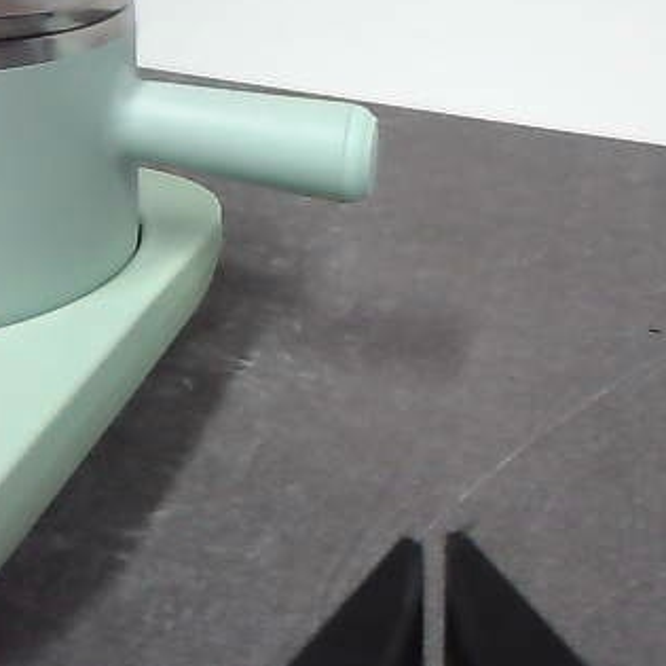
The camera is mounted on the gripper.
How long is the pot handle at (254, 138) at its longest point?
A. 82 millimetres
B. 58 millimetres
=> A. 82 millimetres
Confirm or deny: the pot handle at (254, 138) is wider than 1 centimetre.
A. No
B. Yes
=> B. Yes
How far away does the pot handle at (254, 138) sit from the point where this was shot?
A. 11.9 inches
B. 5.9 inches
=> A. 11.9 inches
